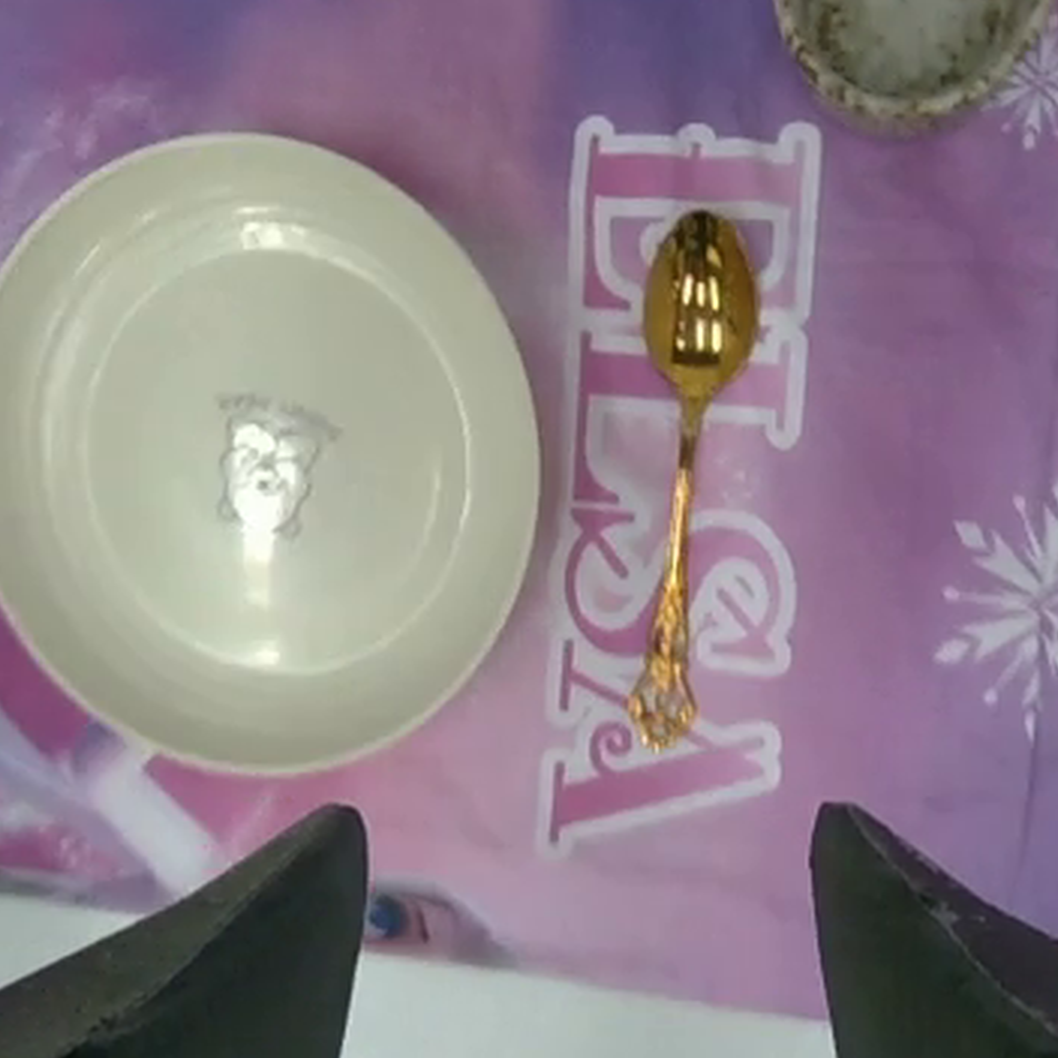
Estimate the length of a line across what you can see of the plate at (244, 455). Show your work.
Real span ≈ 19.7 cm
Edge pixels: (249, 136), (249, 770)
Span in the image = 770 - 136 = 634 px
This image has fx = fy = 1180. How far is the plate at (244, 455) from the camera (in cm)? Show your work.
Depth = focal length × real span / span in the image = 1180 × 19.7 / 634 = 36.7 cm
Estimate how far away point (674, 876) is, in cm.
38.6
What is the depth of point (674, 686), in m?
0.378
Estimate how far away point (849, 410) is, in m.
0.352
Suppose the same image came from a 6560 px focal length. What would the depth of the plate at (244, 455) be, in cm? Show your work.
Depth = focal length × real span / span in the image = 6560 × 19.7 / 634 = 203.8 cm
